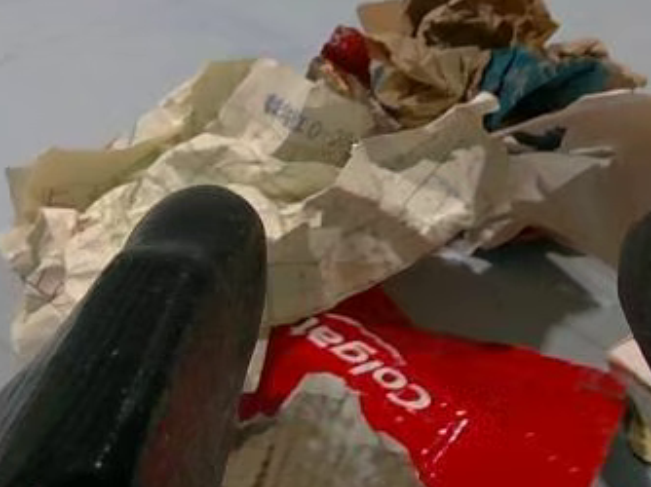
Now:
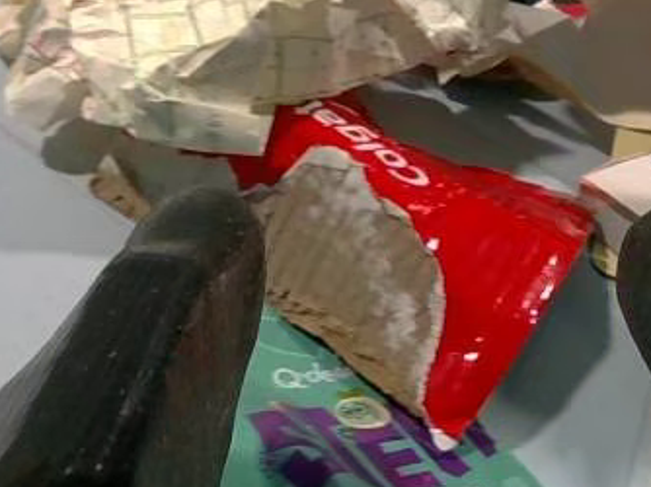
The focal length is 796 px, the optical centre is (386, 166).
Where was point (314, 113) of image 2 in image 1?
[310, 334]
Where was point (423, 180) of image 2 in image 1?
[425, 400]
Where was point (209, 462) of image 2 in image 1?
on the gripper
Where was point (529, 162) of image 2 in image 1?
[558, 324]
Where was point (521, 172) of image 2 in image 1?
[549, 340]
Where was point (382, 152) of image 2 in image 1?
[381, 372]
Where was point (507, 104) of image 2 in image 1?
[537, 257]
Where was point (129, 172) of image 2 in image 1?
hidden
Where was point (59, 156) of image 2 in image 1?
hidden
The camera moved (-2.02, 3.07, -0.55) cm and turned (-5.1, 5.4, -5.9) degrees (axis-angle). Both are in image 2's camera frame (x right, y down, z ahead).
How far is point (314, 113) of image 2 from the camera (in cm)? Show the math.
Match in image 1: (310, 334)
Lens distortion: small
Corrected for the turn = (310, 334) rotated by (5.1, -5.4, 5.9) degrees = (222, 251)
Shift in y = 251 - 113 = 138 px
Pixels from centre = 251 - 166 = 85 px
Depth = (focal length * move down - pixels from centre * move ahead) / shift = (796 * 3.07 - 85 * (-0.55)) / 138 = (2443.72 - (-46.75)) / 138 = 2490.47 / 138 = 18.0 cm
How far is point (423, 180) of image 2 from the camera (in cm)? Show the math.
Match in image 1: (425, 400)
Lens distortion: small
Corrected for the turn = (425, 400) rotated by (5.1, -5.4, 5.9) degrees = (330, 324)
Shift in y = 324 - 180 = 144 px
Pixels from centre = 324 - 166 = 158 px
Depth = (focal length * move down - pixels from centre * move ahead) / shift = (796 * 3.07 - 158 * (-0.55)) / 144 = (2443.72 - (-86.9)) / 144 = 2530.62 / 144 = 17.6 cm
